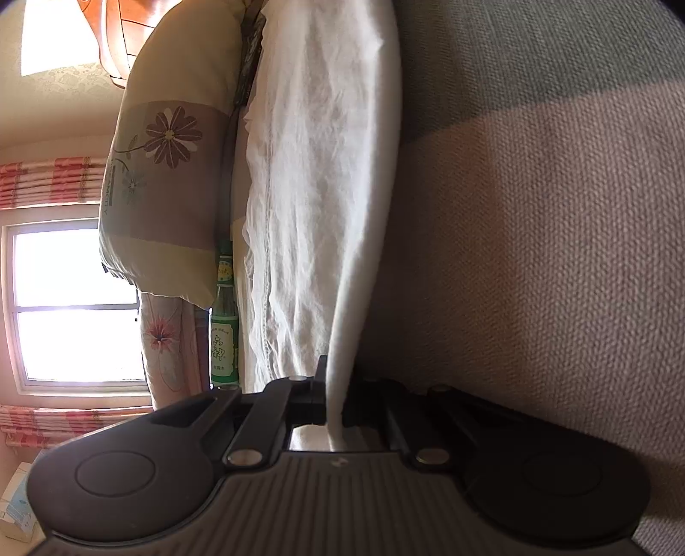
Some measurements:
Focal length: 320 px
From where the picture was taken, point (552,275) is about 6.3 centimetres away.
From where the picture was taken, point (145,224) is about 45.0 centimetres away.
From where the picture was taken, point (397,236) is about 11.6 centimetres away.
